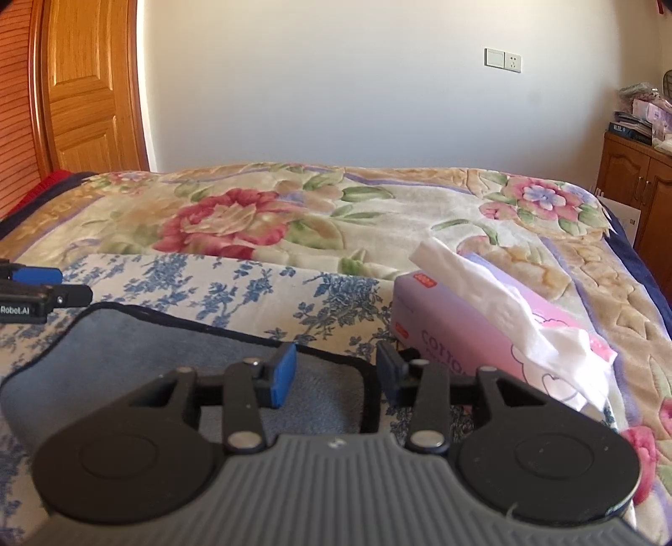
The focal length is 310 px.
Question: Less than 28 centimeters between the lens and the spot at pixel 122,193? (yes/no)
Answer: no

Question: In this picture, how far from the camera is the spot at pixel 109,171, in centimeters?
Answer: 129.7 centimeters

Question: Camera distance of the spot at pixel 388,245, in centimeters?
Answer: 40.9 centimeters

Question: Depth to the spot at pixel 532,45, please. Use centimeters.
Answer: 86.7 centimeters

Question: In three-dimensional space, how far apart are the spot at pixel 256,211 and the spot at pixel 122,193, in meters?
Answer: 0.447 meters

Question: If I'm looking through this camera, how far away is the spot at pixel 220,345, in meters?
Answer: 0.227 meters

